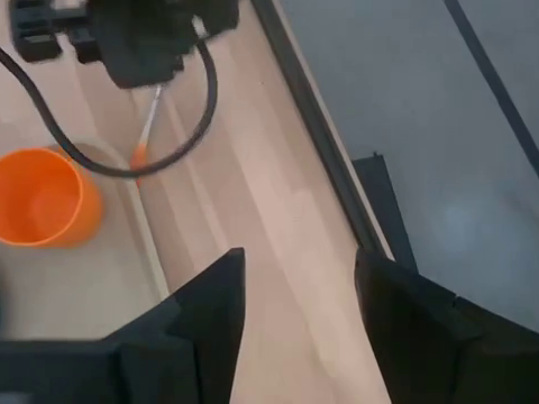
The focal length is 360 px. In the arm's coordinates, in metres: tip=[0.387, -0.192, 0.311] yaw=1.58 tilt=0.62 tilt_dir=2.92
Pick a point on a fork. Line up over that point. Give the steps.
Fork: pixel (147, 127)
Going straight down, the gripper lands at: (228, 284)
Error right in the image ≈ -0.101 m
Error up in the image ≈ 0.181 m
Image right, in the arm's axes = (cos(yaw), sin(yaw)) = (cos(1.58), sin(1.58)) = (-0.009, 1.000)
Image up, in the arm's axes = (-sin(yaw), cos(yaw)) = (-1.000, -0.009)
Move = error right × image right + error up × image up = -0.101 × (-0.009, 1.000) + 0.181 × (-1.000, -0.009) = (-0.180, -0.103) m
Goal = tip + move = (0.387, -0.192) + (-0.180, -0.103) = (0.207, -0.295) m
Distance to move = √((-0.180)² + (-0.103)²) = 0.207 m
Lined up before moving (within 0.02 m)? 0.207 ≥ 0.02, so no
